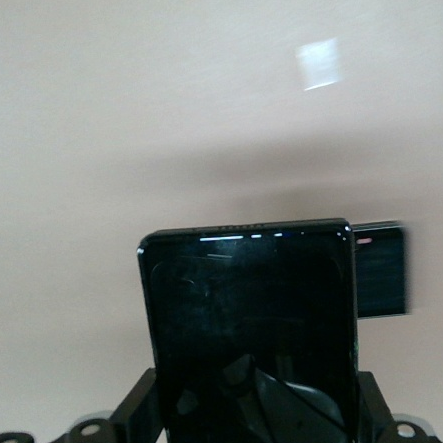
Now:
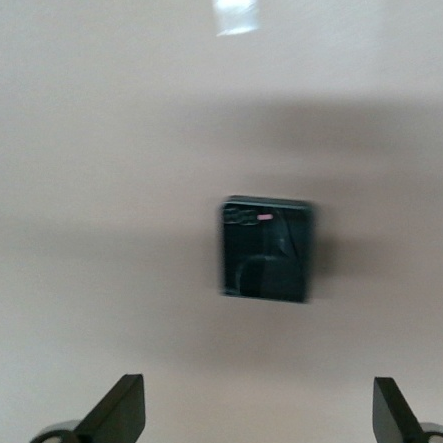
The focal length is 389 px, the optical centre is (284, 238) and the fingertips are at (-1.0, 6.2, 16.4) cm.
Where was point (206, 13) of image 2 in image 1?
[294, 73]
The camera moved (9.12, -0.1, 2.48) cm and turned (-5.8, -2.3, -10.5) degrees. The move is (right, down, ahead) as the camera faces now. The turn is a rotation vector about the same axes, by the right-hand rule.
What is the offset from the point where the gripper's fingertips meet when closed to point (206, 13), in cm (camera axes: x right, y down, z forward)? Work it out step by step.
Same point in image 1: (294, 73)
Lens distortion: small
Without the rotation = (294, 73) rotated by (5.8, 2.3, 10.5) degrees = (346, 30)
Parallax in x = 346 - 206 = 140 px
Pixels from centre = 346 - 284 = 62 px
Depth = (focal length * move right - pixels from centre * move ahead) / parallax = (389 * 9.12 - 62 * 2.48) / 140 = (3547.68 - 153.76) / 140 = 3393.92 / 140 = 24.2 cm
Right of the camera = (x - centre x) * depth / focal length = (206 - 284) * 24.2 / 389 = -4.9 cm
Down from the camera = (y - centre y) * depth / focal length = (13 - 238) * 24.2 / 389 = -14.0 cm
Offset = (right, down, depth) - fingertips = (-4.9, -14.0, 24.2) - (-1.0, 6.2, 16.4) = (-3.9, -20.2, 7.8) cm
Would closing now pinch that exact spot? no
